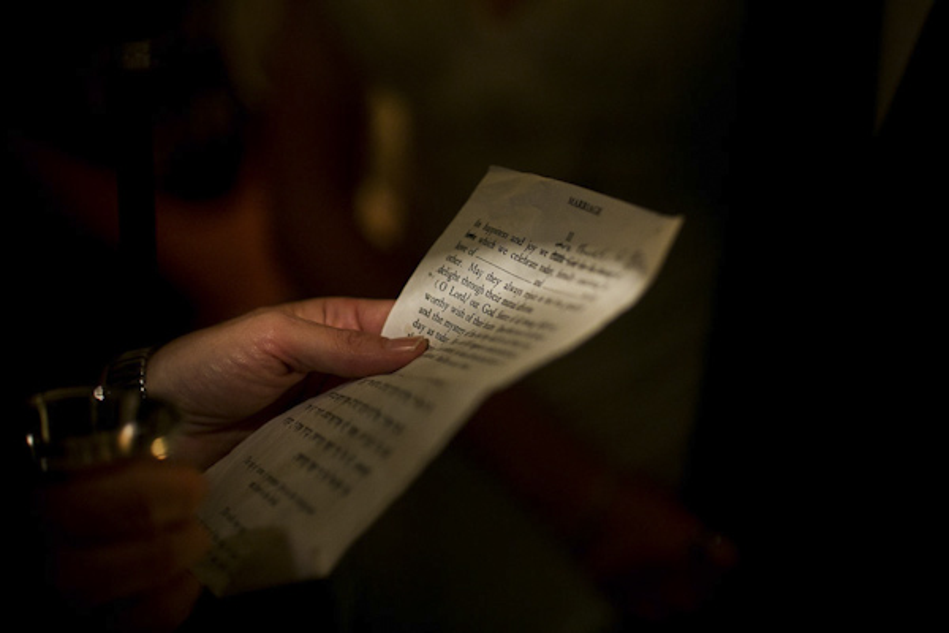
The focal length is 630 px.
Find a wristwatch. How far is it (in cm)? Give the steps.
Pixel: (125, 374)
Edge pixels: (97, 397), (154, 350)
Size in pixels = √((154 - 97)² + (397 - 350)²) = 74 px
Real size ≈ 4.0 cm
Depth = focal length · real size / size in pixels = 630 · 4.0 / 74 = 34.1 cm
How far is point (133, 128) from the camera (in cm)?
34.6
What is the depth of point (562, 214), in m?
0.278
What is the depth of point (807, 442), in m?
0.389
